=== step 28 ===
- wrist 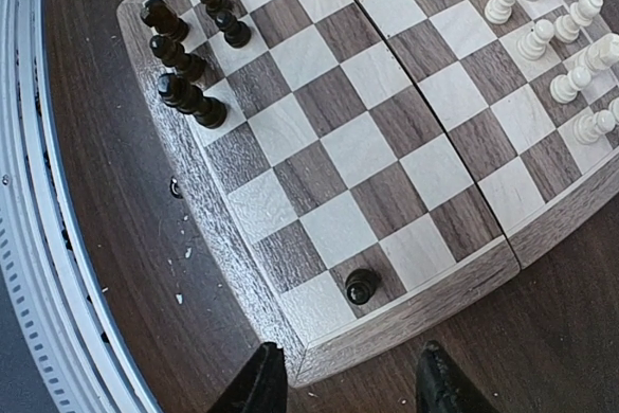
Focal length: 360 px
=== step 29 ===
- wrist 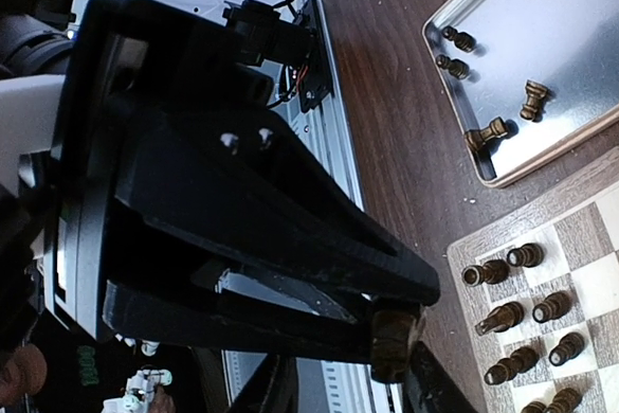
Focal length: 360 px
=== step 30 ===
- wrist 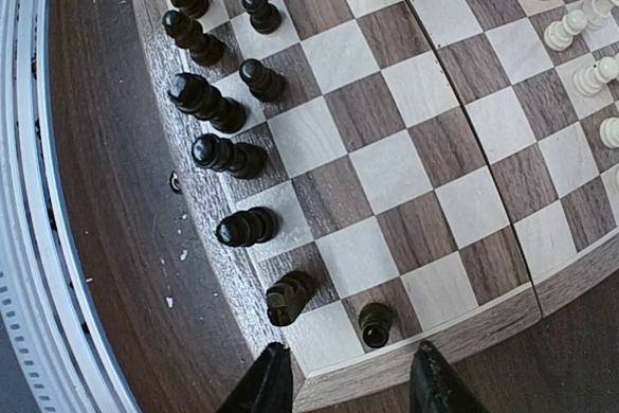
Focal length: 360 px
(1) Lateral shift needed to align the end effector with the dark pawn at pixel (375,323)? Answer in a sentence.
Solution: The lateral shift required before the jaws line up with the dark pawn at pixel (375,323) is 11 millimeters to the right.
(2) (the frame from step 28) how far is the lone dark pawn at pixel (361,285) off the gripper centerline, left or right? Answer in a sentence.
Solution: The lateral shift required before the jaws line up with the lone dark pawn at pixel (361,285) is 6 millimeters to the right.
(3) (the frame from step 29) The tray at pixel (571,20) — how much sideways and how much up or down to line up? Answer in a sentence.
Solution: The end effector points straight at the tray at pixel (571,20) after shifting 159 millimeters to the right and 99 millimeters up.
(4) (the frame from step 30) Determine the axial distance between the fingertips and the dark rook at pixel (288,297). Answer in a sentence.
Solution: The along-axis distance from the fingertips to the dark rook at pixel (288,297) works out to 36 millimeters.
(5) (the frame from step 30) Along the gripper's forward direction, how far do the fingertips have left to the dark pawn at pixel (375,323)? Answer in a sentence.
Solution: Along where the gripper points, the separation between its tips and the dark pawn at pixel (375,323) is 37 millimeters.
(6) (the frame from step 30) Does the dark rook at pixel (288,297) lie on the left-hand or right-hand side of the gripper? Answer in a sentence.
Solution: Aligning the TCP with the dark rook at pixel (288,297) requires a shift to the left.
